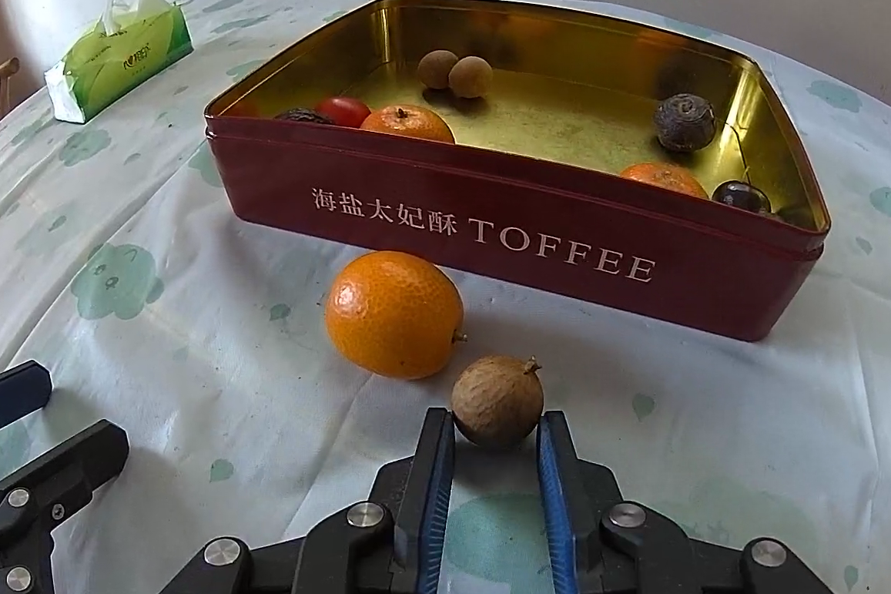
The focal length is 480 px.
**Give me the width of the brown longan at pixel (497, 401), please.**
2.4cm

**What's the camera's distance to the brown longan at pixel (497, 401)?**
11.4cm

